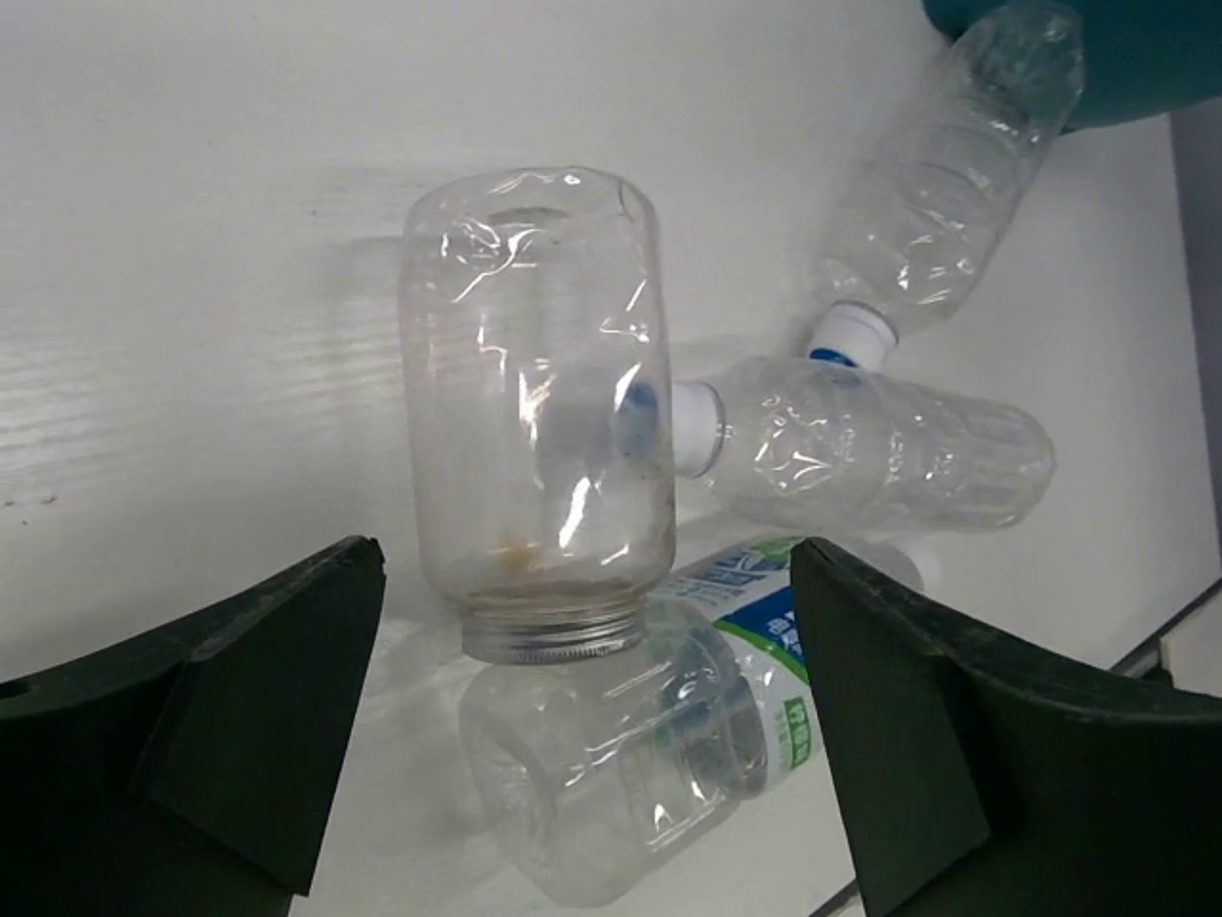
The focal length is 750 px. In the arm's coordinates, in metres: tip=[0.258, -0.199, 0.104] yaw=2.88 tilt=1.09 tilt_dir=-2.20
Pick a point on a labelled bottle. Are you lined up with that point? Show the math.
Labelled bottle: pixel (919, 224)
Spot straight below the gripper: (493, 548)
Offset right in the picture ≈ 0.195 m
Offset up in the picture ≈ 0.131 m
Picture right, in the arm's axes = (cos(yaw), sin(yaw)) = (cos(2.88), sin(2.88)) = (-0.966, 0.259)
Picture up, in the arm's axes = (-sin(yaw), cos(yaw)) = (-0.259, -0.966)
Move = offset right × picture right + offset up × picture up = 0.195 × (-0.966, 0.259) + 0.131 × (-0.259, -0.966) = (-0.222, -0.076) m
New position = tip + move = (0.258, -0.199) + (-0.222, -0.076) = (0.036, -0.275) m
Length of the move = √((-0.222)² + (-0.076)²) = 0.235 m
Lined up (within 0.02 m)? 0.235 ≥ 0.02, so no
